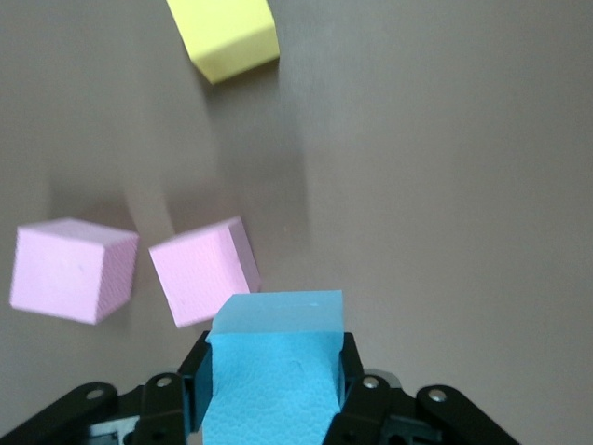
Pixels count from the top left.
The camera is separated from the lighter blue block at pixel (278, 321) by 15 centimetres.
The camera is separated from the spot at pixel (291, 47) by 30 centimetres.
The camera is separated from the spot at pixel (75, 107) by 31 centimetres.
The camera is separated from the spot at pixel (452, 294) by 32 centimetres.
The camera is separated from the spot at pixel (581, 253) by 32 centimetres.
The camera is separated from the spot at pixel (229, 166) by 31 centimetres.
